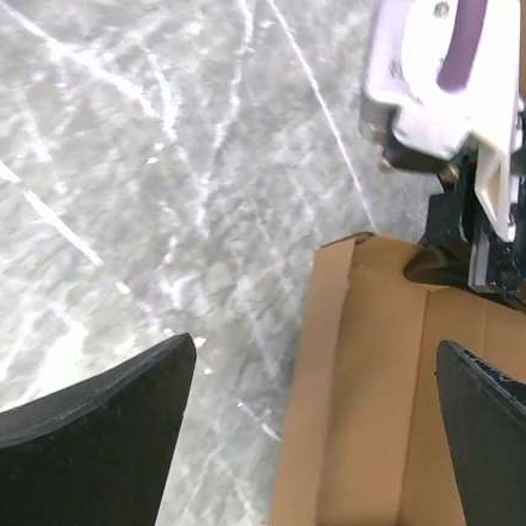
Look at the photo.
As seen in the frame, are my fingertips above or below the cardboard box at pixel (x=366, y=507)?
above
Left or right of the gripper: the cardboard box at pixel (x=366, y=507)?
right
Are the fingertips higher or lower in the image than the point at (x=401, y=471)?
higher
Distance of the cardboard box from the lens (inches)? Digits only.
11.6
